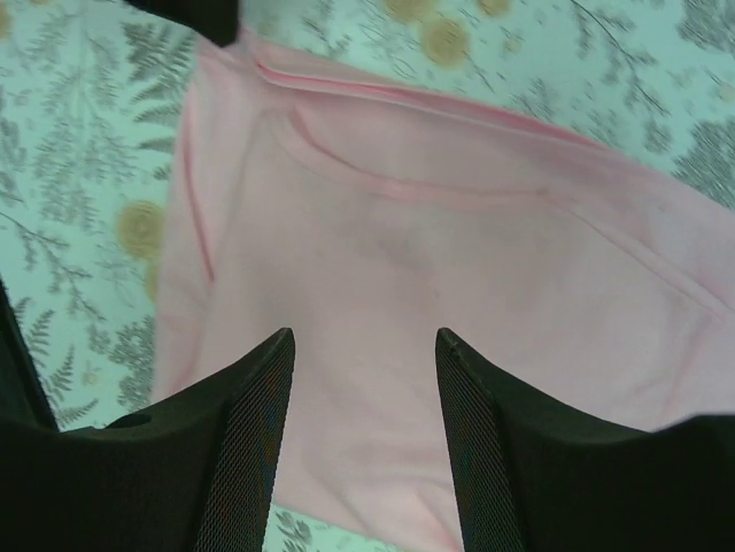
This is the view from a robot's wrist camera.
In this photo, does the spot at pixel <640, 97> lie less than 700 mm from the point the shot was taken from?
yes

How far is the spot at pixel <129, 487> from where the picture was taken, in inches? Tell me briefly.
The range from the camera to the spot at pixel <129, 487> is 2.0 in.

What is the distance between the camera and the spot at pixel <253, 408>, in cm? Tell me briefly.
The spot at pixel <253, 408> sits 9.5 cm from the camera.

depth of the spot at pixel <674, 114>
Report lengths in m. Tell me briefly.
The distance between the lens and the spot at pixel <674, 114> is 0.283 m.

